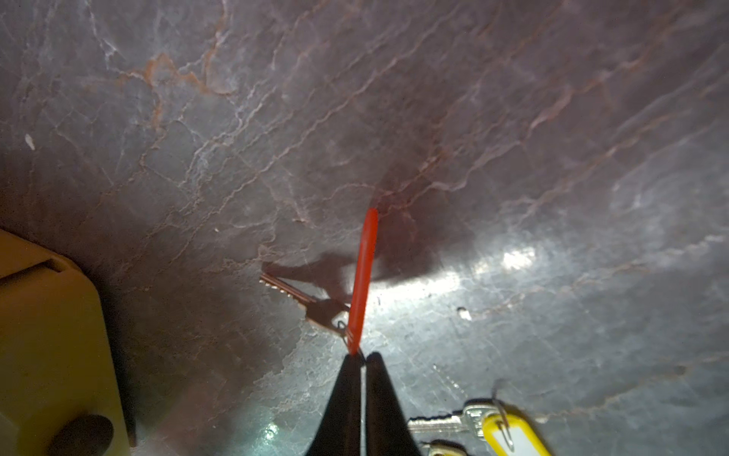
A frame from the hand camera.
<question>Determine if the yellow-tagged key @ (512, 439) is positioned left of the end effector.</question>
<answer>no</answer>
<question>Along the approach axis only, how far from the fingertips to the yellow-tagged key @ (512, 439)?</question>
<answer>Around 0.6 cm to go.</answer>
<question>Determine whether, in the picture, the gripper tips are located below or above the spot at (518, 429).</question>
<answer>In the picture, the gripper tips are above the spot at (518, 429).</answer>
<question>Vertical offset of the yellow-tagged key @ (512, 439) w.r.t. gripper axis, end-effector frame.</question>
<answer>Shift 5.6 cm down to line up.</answer>
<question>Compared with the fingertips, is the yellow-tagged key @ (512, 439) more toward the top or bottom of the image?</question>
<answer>The yellow-tagged key @ (512, 439) is closer to the bottom edge than the fingertips.</answer>
